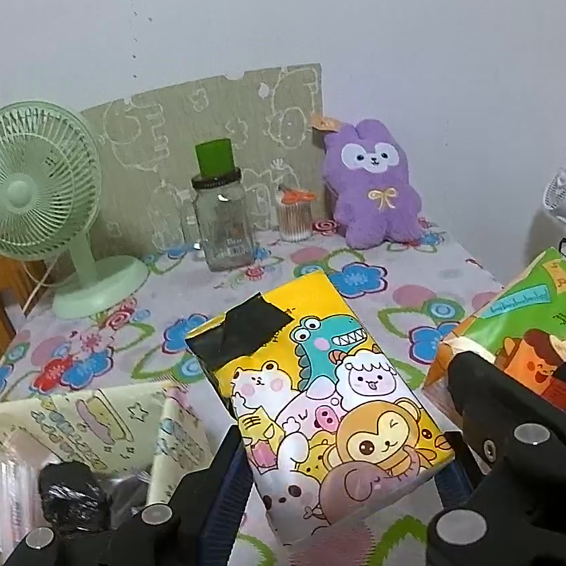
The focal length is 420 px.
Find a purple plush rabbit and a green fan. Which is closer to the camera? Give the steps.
Purple plush rabbit: pixel (375, 189), depth ≈ 59.0 cm
Green fan: pixel (36, 196), depth ≈ 37.8 cm
Depths: 37.8 < 59.0
Answer: green fan
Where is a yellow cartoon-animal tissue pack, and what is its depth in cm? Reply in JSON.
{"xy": [325, 398], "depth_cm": 10.7}
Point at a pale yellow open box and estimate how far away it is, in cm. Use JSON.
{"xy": [56, 492], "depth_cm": 20.9}
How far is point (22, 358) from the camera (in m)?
0.45
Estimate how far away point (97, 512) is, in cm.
21.9
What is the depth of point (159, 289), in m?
0.57
